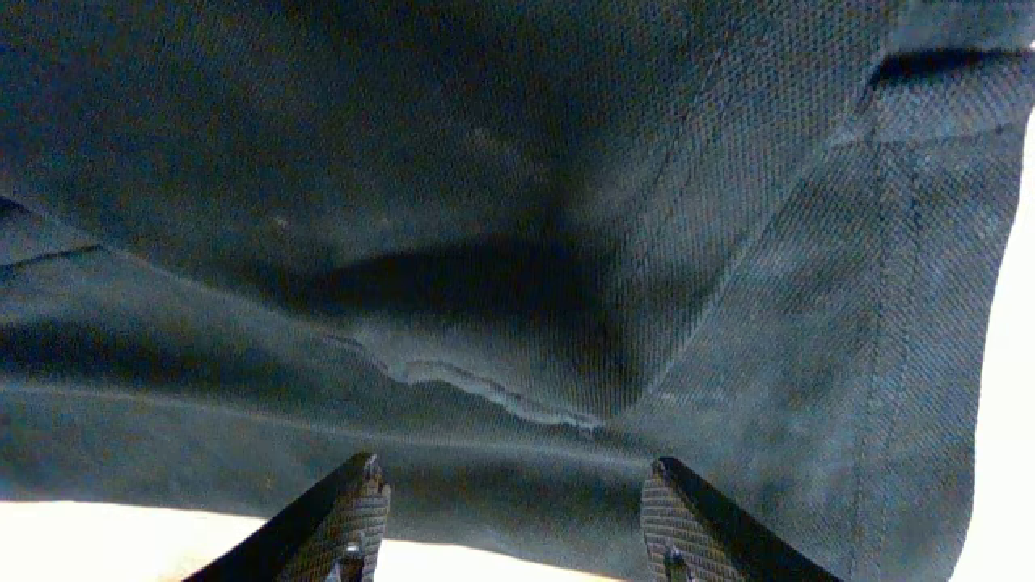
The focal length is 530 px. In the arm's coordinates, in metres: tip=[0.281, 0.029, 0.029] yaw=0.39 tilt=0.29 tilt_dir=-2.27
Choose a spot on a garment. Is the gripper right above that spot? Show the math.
Garment: at (529, 244)
Going straight down, the gripper lands at: (539, 397)
Gap right in the picture: about -0.005 m
Gap up in the picture: about 0.031 m
Picture right, in the arm's axes = (cos(yaw), sin(yaw)) = (cos(0.39), sin(0.39)) = (0.925, 0.380)
Picture up, in the arm's axes = (-sin(yaw), cos(yaw)) = (-0.380, 0.925)
Move = gap right * picture right + gap up * picture up = -0.005 * (0.925, 0.380) + 0.031 * (-0.380, 0.925) = (-0.016, 0.027) m
New position = tip + move = (0.281, 0.029) + (-0.016, 0.027) = (0.265, 0.056) m
Length of the move = sqrt((-0.016)^2 + 0.027^2) = 0.031 m
Lined up (within 0.02 m)? 0.031 >= 0.02, so no
